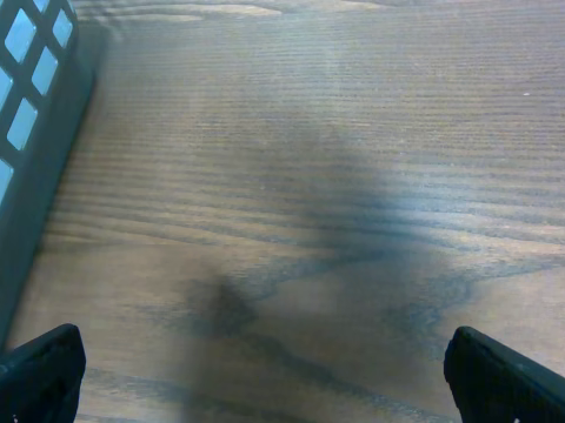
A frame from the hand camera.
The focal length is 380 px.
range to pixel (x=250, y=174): 21.2 centimeters
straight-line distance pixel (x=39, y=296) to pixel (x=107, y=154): 8.9 centimeters
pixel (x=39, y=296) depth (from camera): 19.1 centimeters
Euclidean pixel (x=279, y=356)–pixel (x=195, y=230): 7.6 centimeters
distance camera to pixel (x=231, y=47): 25.8 centimeters
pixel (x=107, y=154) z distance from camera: 22.7 centimeters
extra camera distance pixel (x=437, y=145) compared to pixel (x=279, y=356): 4.1 centimeters
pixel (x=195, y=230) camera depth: 20.0 centimeters
